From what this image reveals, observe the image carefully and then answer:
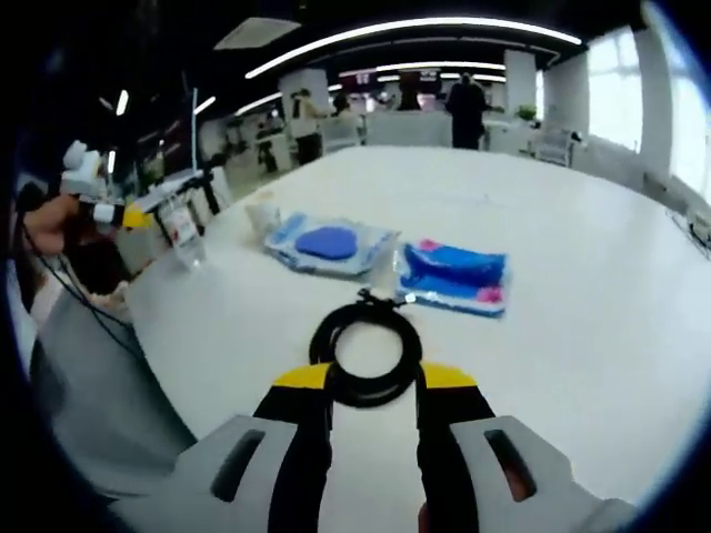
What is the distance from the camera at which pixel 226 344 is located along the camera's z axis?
230 millimetres

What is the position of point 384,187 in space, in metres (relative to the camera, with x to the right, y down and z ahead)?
(0.044, -0.181, 0.563)

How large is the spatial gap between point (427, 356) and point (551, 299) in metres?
0.18

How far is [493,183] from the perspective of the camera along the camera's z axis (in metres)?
0.53

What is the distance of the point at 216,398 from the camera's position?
6.82 inches

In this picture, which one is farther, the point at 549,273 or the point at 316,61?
the point at 316,61

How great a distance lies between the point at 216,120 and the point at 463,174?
208.07 inches

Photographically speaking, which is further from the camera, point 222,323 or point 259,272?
point 259,272

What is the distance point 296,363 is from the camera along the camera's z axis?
209 mm

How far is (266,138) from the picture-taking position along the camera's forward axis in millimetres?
3784

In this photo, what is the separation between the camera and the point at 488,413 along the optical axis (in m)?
0.06

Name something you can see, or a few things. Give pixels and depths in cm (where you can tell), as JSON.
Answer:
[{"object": "cable coil", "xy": [367, 352]}, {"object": "table", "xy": [578, 278]}, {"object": "blue-and-pink packet", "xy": [450, 278], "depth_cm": 26.5}, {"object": "blue-disc packet", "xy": [326, 242], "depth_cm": 35.8}]

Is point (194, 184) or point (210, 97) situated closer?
point (194, 184)

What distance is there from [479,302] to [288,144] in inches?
167.18

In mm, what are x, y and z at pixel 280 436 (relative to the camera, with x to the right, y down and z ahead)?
(-23, 46, 45)

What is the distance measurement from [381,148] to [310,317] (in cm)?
98.4

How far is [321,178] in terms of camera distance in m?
0.71

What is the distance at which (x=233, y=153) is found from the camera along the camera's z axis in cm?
406.1
